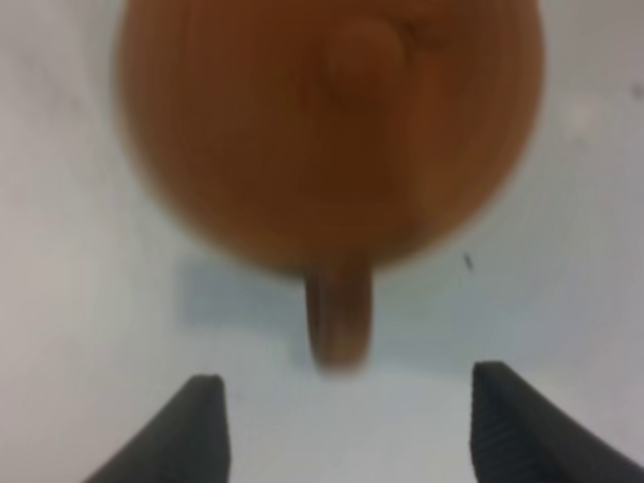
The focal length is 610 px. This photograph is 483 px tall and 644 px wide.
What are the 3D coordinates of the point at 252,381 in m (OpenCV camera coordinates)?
(-0.022, 0.043, 0.191)

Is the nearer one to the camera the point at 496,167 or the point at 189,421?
the point at 189,421

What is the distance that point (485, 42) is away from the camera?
7.05 inches

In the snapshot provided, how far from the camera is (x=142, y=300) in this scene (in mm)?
183

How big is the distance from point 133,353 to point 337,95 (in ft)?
0.322

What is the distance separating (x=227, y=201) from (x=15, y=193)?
0.059 metres

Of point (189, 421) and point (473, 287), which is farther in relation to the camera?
point (473, 287)

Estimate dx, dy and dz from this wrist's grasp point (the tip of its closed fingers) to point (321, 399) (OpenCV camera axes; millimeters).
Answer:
(-3, 20, 74)

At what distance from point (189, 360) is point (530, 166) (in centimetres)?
11.9

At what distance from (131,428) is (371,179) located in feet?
0.348

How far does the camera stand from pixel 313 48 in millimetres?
174

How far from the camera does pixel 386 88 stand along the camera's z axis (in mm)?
178

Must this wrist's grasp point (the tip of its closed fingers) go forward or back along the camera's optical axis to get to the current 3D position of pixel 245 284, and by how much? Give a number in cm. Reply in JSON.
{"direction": "forward", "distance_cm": 6.5}

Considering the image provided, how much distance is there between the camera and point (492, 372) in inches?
4.31

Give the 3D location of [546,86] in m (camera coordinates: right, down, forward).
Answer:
(0.066, -0.046, 0.182)

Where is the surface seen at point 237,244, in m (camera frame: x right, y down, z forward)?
(-0.026, 0.000, 0.182)

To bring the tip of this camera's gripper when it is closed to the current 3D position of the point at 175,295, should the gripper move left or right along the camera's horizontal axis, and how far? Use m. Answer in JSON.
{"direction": "left", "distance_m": 0.047}

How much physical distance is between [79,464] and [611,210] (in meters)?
0.183

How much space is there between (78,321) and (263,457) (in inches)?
2.77

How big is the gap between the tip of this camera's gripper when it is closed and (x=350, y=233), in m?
0.072

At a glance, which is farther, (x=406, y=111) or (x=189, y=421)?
(x=406, y=111)

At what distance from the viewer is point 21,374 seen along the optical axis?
0.186 meters

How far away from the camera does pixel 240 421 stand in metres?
0.103

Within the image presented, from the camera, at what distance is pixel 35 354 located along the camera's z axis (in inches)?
7.27

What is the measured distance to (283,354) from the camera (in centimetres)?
19.0
